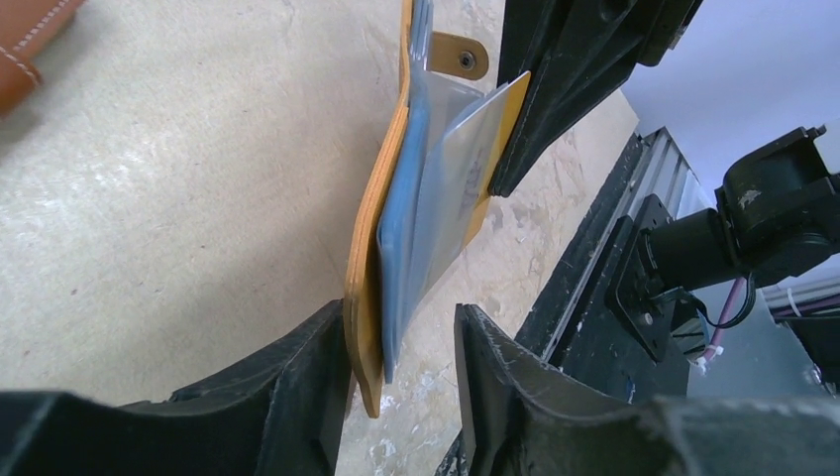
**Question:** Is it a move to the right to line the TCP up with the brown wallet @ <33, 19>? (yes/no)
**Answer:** No.

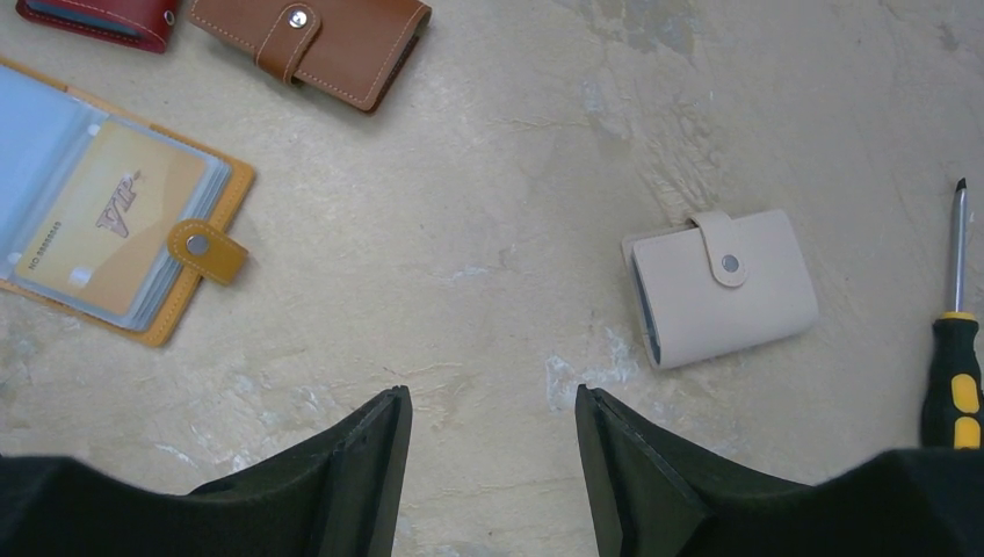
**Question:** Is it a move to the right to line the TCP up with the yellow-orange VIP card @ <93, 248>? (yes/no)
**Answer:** No.

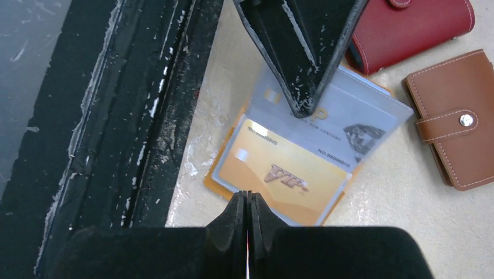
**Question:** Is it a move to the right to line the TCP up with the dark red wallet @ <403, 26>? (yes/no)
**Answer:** Yes.

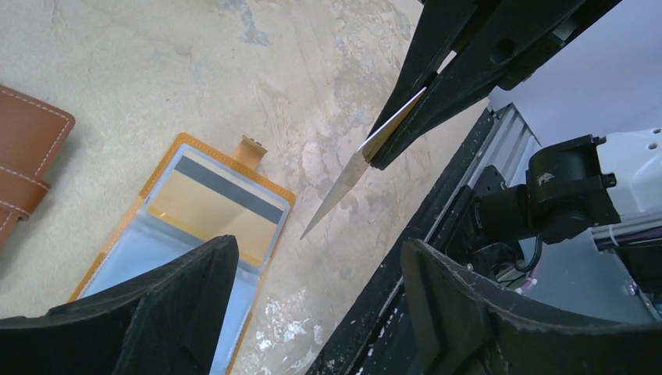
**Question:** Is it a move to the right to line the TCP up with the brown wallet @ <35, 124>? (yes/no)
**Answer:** No.

